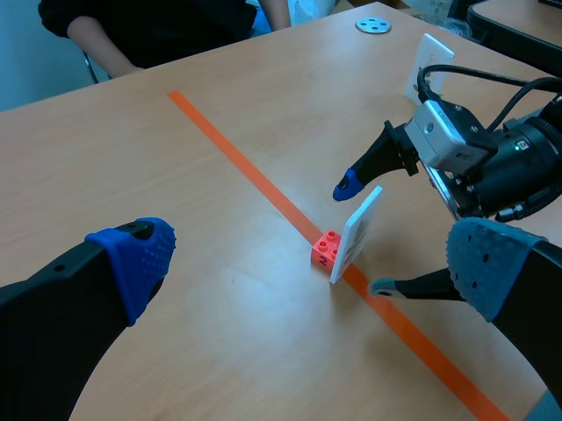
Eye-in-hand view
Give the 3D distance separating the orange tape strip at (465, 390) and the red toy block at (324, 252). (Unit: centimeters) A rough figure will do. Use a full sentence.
The direct distance between the orange tape strip at (465, 390) and the red toy block at (324, 252) works out to 17 centimeters.
